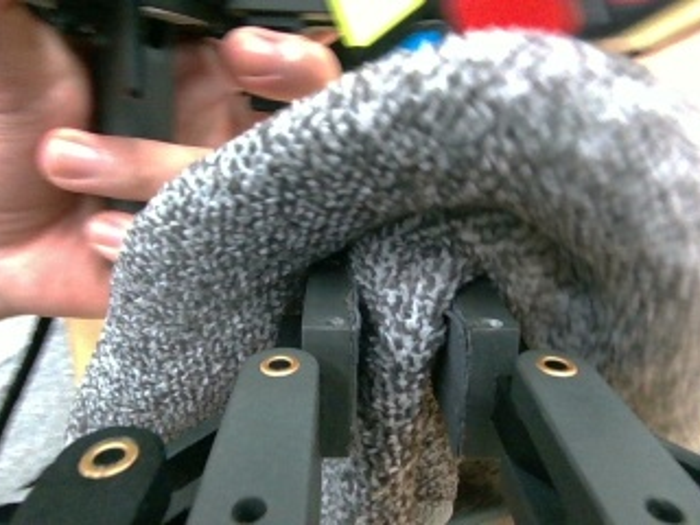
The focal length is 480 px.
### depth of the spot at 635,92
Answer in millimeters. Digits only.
66

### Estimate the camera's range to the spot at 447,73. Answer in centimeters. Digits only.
8.0

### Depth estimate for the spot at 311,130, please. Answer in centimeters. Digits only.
7.1

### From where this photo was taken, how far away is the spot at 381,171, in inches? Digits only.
2.8

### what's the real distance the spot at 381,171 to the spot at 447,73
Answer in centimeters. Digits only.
2.3

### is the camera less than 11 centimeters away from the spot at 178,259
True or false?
true

